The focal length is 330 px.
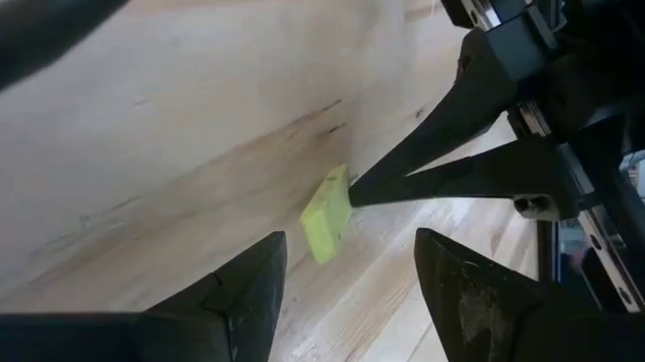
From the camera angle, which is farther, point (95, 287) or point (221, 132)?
point (221, 132)

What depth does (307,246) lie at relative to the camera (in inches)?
5.67

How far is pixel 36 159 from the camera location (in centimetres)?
7.6

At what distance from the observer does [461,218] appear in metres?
0.28

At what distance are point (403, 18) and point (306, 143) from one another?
108mm

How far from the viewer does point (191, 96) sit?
4.02 inches

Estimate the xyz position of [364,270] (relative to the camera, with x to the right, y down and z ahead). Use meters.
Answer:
(0.023, 0.049, 0.178)

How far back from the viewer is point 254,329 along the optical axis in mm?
70

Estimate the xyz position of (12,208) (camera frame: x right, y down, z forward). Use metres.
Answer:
(-0.069, 0.006, 0.074)

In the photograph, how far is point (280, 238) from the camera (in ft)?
0.32

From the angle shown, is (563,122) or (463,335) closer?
(463,335)

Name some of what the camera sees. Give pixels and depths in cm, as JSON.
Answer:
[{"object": "small yellow-green block", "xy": [325, 214], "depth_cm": 12.7}]

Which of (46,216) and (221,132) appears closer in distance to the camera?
(46,216)

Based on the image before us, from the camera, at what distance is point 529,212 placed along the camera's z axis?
0.400ft

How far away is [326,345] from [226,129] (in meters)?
0.11

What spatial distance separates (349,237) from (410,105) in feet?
0.31

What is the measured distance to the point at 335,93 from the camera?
15.1cm

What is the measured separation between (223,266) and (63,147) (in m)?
0.05
